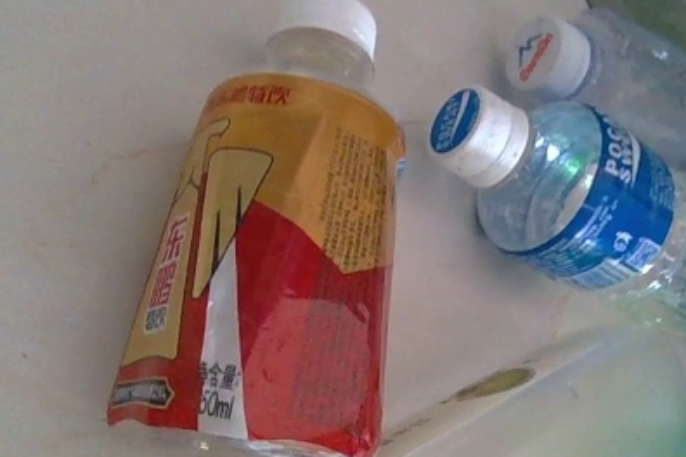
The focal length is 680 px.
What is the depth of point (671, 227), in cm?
25.6
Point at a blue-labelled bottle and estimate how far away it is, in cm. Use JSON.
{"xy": [579, 201], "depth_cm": 23.2}
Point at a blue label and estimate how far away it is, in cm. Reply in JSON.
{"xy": [614, 238], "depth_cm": 24.3}
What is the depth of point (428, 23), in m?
0.28
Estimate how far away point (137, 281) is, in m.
0.19
